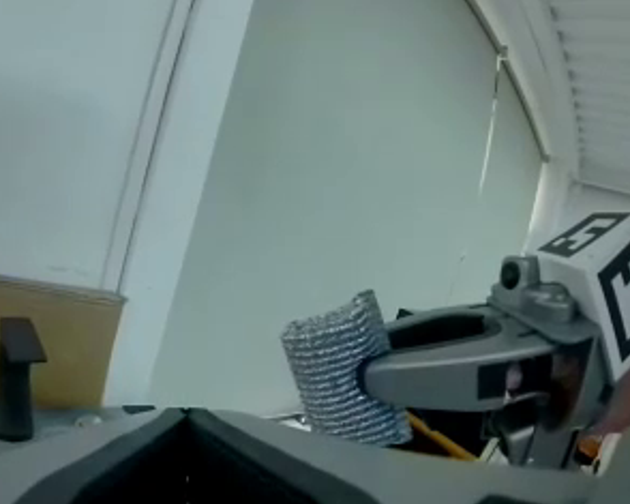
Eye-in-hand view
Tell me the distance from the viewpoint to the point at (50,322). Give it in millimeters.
358 millimeters
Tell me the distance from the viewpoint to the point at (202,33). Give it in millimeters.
444 millimeters
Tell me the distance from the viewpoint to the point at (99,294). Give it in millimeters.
412 millimeters
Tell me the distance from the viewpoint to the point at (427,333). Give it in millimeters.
234 millimeters
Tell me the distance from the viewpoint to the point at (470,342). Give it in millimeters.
183 millimeters
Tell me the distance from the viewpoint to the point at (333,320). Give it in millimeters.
187 millimeters
